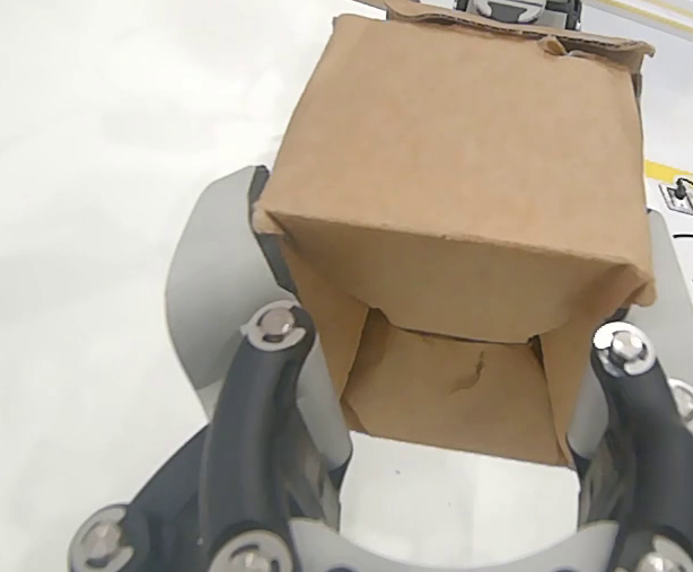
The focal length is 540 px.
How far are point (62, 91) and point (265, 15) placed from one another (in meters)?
0.207

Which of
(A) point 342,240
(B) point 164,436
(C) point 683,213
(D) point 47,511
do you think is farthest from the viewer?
(C) point 683,213

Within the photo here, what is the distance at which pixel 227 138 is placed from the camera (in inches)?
15.02

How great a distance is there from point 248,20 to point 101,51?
0.134m

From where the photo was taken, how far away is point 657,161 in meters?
1.699

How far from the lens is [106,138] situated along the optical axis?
0.357 meters

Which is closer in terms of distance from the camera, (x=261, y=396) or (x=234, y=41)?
(x=261, y=396)

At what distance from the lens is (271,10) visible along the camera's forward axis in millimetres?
510

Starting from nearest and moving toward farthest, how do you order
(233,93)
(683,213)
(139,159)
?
(139,159)
(233,93)
(683,213)

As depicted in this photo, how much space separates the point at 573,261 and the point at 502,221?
0.015 m

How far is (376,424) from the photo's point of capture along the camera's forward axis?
0.147m

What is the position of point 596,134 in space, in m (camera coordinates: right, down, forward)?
(0.052, -0.031, 0.103)

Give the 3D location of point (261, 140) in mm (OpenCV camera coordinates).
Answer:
(-60, -102, 387)

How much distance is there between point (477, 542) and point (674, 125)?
2.175 meters

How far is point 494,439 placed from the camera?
0.462 feet

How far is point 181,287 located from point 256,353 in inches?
0.98

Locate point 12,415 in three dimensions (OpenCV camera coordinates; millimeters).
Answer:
(-132, 51, 247)

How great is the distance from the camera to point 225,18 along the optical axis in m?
0.481

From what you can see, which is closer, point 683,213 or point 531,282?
point 531,282

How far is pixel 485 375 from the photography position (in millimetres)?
143

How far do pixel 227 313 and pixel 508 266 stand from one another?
5.3 cm

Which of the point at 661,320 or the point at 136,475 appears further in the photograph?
the point at 136,475

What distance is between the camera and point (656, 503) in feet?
0.214
